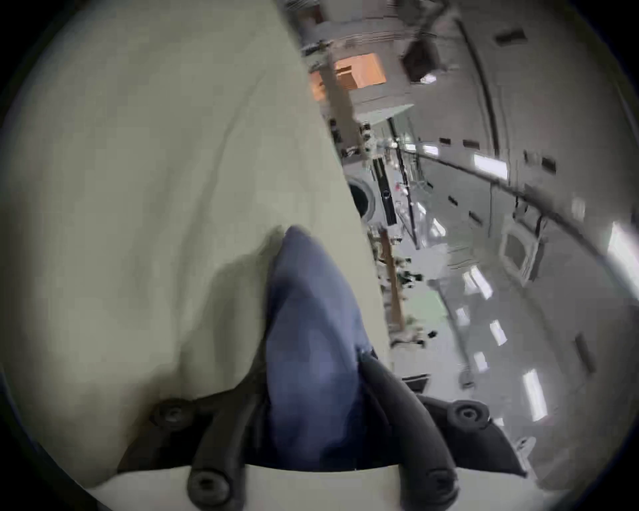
The distance between the lens and the spot at pixel (387, 189) is 1.32 m.
From the spot at pixel (467, 191) to the spot at pixel (338, 96) it is 8.03 m.
From where the picture was taken, the spot at pixel (467, 191) is about 6.10 m away.
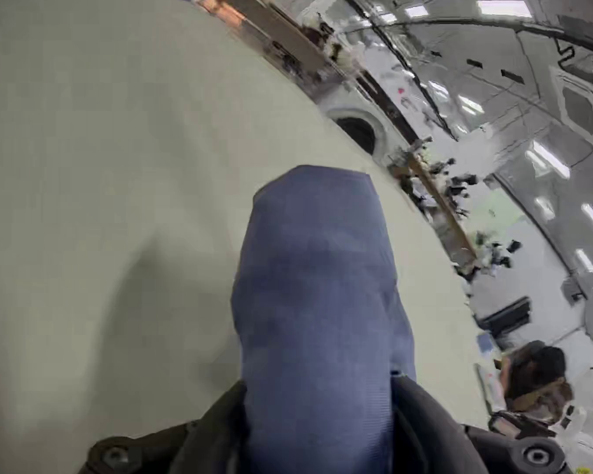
The distance between the lens and the spot at pixel (208, 252) is 0.16 m.
From the spot at pixel (477, 289) to the spot at pixel (381, 107) it is 4.48 m.
From where the picture was taken, the spot at pixel (195, 387) is about 0.10 m away.
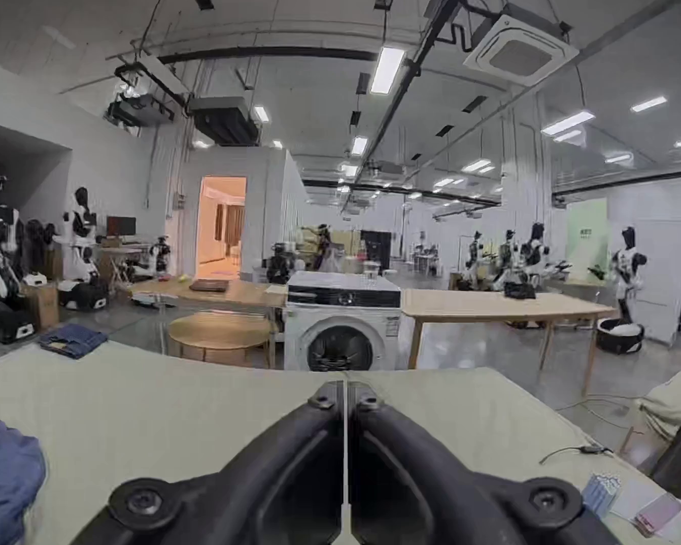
The distance between the lens and the spot at pixel (491, 410) is 0.77 m.
From the spot at pixel (546, 348) to the spot at pixel (231, 410) it is 2.67 m.
From where the picture was taken, the spot at pixel (546, 348) is about 2.19 m away.
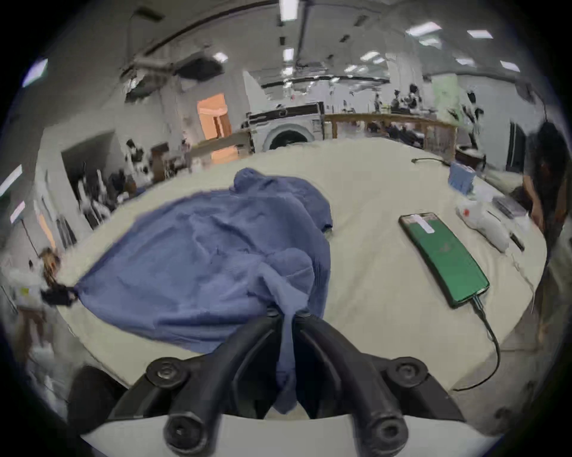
The distance between the lens and the spot at pixel (347, 328) is 0.13 m.
From the spot at pixel (318, 129) to the spot at pixel (425, 157) it is 1.00 m.
From where the picture was taken, the spot at pixel (425, 157) is about 0.41 m away.
